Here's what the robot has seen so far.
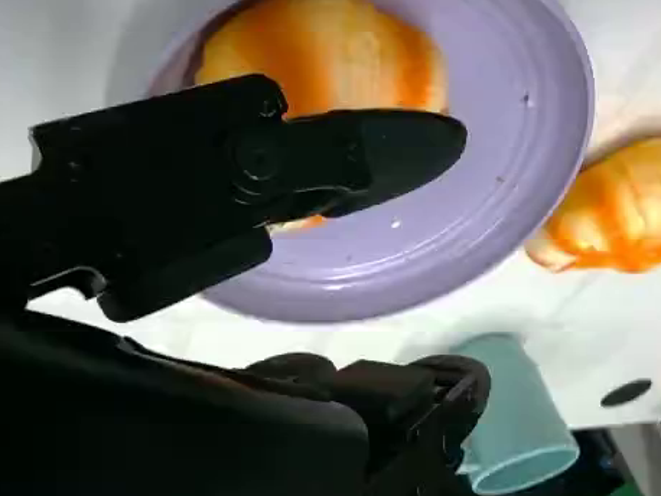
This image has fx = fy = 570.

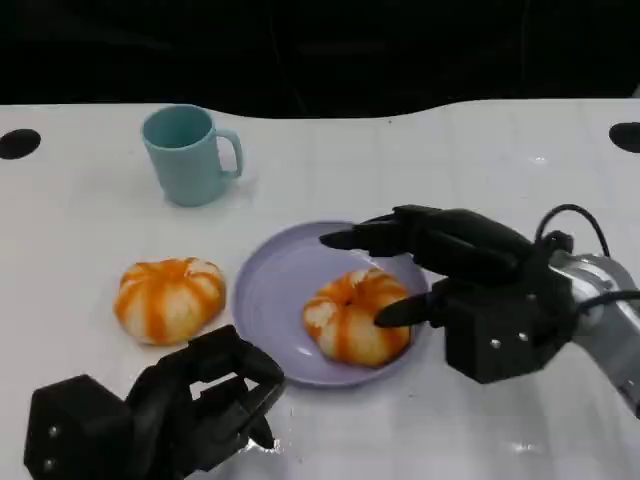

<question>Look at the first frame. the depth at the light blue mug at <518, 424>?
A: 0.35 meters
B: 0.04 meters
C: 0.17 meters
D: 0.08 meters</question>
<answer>A</answer>
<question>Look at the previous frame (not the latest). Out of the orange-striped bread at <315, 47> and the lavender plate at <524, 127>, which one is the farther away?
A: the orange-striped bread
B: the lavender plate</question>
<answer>B</answer>
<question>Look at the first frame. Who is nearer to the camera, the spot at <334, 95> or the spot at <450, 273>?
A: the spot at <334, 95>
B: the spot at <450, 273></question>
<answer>A</answer>
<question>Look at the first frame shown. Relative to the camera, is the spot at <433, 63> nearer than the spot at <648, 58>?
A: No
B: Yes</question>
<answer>B</answer>
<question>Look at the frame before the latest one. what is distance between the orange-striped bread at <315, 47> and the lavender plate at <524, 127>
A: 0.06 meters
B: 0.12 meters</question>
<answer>B</answer>
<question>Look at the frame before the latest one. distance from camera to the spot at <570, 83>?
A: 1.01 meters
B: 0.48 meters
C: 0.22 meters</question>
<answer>C</answer>
